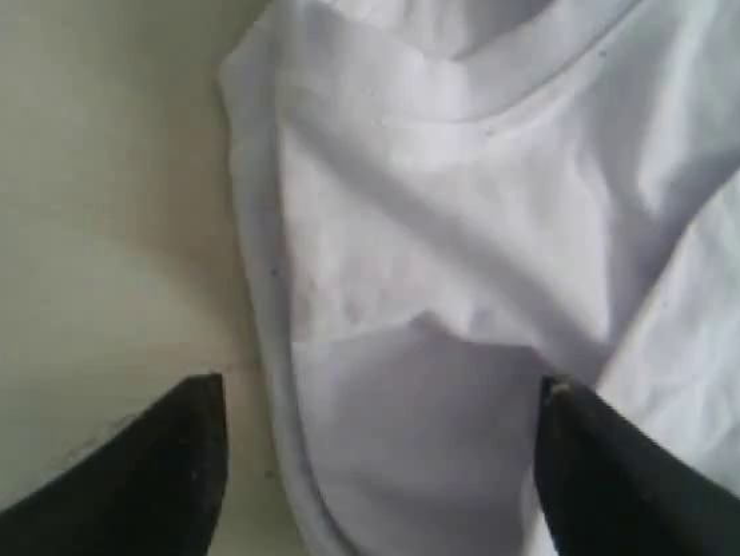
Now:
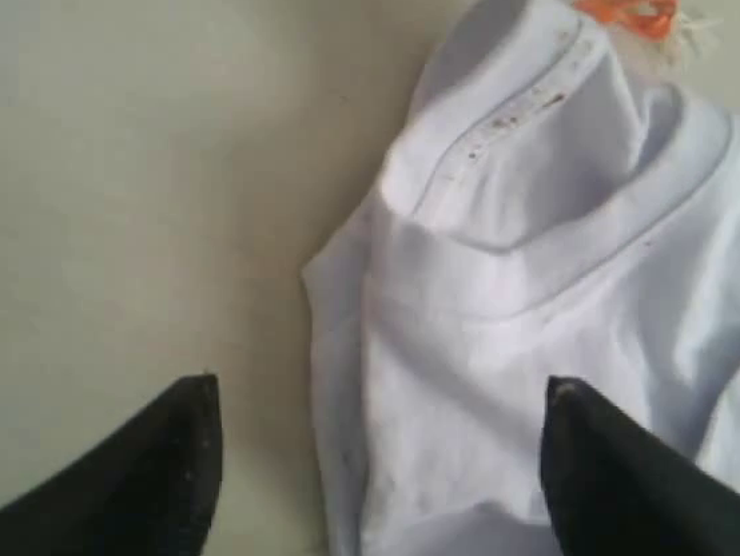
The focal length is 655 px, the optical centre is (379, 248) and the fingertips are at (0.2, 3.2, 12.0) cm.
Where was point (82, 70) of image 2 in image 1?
out of view
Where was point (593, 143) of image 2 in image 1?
out of view
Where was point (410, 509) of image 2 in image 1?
[338, 317]
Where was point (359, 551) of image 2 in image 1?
[291, 361]
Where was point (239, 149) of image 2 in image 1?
out of view
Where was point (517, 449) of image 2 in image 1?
[454, 262]
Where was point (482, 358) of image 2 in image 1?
[408, 157]
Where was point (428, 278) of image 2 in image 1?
[341, 65]
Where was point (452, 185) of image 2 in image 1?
out of view
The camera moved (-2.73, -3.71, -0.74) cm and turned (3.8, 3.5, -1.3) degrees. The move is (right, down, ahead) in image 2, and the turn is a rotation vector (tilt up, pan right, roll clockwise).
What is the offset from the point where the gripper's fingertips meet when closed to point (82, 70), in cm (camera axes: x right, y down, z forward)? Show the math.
In image 1: out of view, so can't triangulate
Depth ≈ 15.1 cm
Right of the camera = (x - centre x) · depth / focal length = (82 - 379) · 15.1 / 655 = -6.8 cm
Down from the camera = (y - centre y) · depth / focal length = (70 - 248) · 15.1 / 655 = -4.1 cm
From the fingertips = (right, down, depth) - fingertips = (-6.8, -4.1, 15.1) - (0.2, 3.2, 12.0) = (-7.0, -7.3, 3.1) cm
Between the fingers? no
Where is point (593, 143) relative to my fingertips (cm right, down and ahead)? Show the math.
In image 1: out of view, so can't triangulate
Depth ≈ 17.3 cm
Right of the camera = (x - centre x) · depth / focal length = (593 - 379) · 17.3 / 655 = 5.7 cm
Down from the camera = (y - centre y) · depth / focal length = (143 - 248) · 17.3 / 655 = -2.8 cm
From the fingertips = (right, down, depth) - fingertips = (5.7, -2.8, 17.3) - (0.2, 3.2, 12.0) = (5.5, -6.0, 5.3) cm
Between the fingers? no
